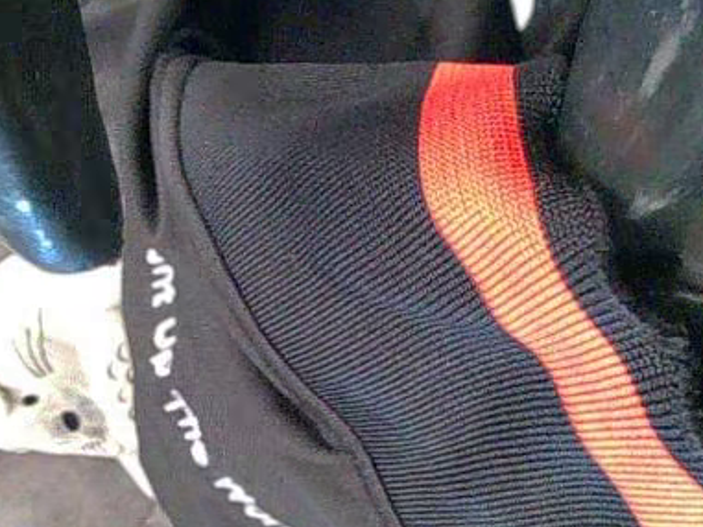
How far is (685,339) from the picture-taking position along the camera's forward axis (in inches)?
3.19

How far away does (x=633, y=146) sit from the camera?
73 mm

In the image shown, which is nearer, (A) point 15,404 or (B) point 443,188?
(B) point 443,188

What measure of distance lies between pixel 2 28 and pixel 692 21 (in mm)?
59

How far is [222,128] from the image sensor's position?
11.5cm

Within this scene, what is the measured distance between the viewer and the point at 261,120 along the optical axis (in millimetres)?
109

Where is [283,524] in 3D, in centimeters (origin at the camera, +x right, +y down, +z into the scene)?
(-1.9, 7.3, 19.8)

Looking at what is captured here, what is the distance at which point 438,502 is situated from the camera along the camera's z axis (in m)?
0.108

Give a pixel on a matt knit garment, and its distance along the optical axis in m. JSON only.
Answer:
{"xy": [428, 421], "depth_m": 0.102}

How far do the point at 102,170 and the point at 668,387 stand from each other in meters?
0.069

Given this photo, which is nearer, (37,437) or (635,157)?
(635,157)

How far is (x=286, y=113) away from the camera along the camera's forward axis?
106 millimetres

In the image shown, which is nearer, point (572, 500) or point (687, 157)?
point (687, 157)

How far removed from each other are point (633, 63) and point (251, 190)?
0.057 m

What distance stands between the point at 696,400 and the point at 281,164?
0.200 feet

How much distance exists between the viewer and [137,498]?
2.779 feet

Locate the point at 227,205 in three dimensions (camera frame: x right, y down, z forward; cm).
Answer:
(-1.9, -0.9, 11.3)

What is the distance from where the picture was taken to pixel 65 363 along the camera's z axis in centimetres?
68.1
